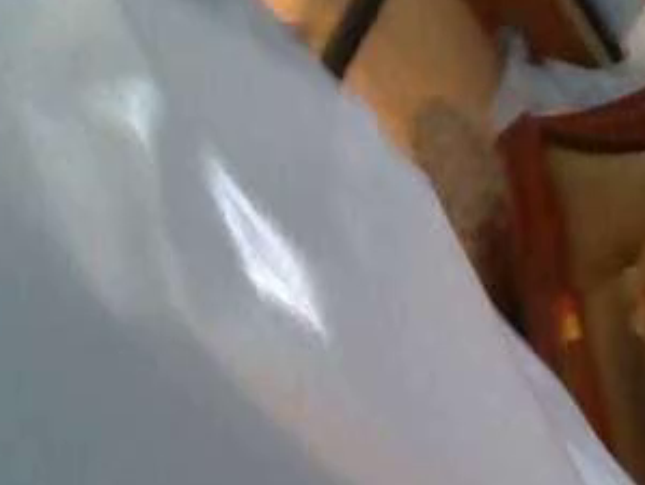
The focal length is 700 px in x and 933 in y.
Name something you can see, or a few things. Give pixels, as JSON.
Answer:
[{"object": "bag", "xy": [80, 361]}]

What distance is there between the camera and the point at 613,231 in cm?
93.6

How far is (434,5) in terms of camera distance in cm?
141.9

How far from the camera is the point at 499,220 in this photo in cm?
116.0

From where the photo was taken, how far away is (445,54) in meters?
1.366

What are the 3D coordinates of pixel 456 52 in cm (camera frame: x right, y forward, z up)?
(27.0, 141.3, 28.2)

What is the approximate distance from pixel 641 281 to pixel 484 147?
1.876ft

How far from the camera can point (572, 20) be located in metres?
1.504

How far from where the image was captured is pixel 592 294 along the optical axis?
94.2 cm

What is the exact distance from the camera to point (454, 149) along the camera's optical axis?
49.05 inches

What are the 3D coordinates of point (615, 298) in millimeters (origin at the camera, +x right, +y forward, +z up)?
(399, 906, -55)

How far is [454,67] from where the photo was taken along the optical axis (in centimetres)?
137.9
